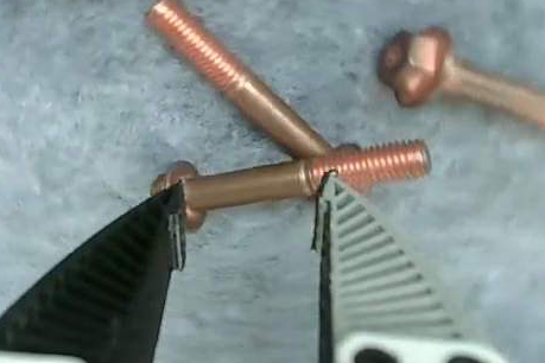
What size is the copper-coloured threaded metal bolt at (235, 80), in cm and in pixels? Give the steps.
Physical span: about 5.9 cm
Endpoints: (156, 4), (314, 156)
Apparent span = sqrt((314 - 156)^2 + (156 - 4)^2) = 219 px
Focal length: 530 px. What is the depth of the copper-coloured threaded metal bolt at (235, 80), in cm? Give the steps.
Depth = focal length * physical span / apparent span = 530 * 5.9 / 219 = 14.3 cm
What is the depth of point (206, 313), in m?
0.191
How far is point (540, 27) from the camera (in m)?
0.131
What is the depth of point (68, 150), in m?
0.166
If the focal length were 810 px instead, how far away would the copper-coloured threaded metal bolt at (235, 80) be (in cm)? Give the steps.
Depth = focal length * physical span / apparent span = 810 * 5.9 / 219 = 21.8 cm
